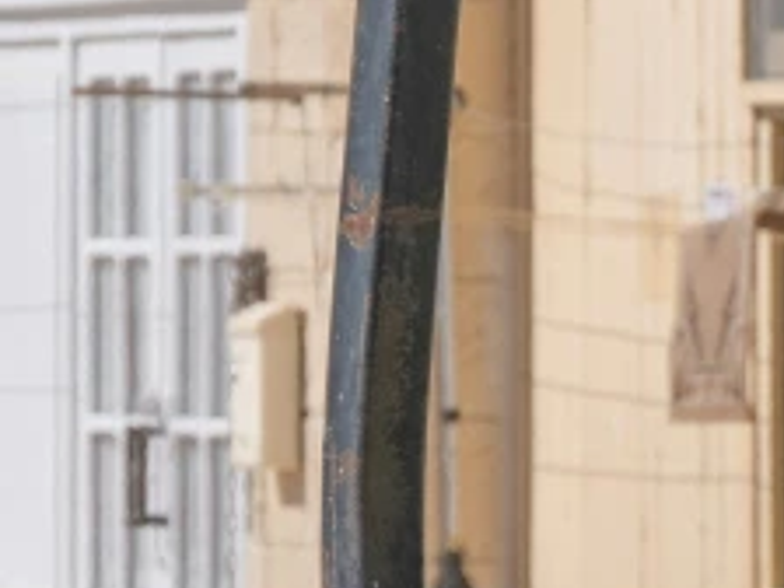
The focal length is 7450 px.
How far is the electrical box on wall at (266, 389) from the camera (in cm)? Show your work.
Edges: (266, 302), (266, 475)
Physical size: about 40.4 cm
Apparent size = 475 - 302 = 173 px
Distance from the camera = focal length * physical size / apparent size = 7450 * 40.4 / 173 = 1739.8 cm
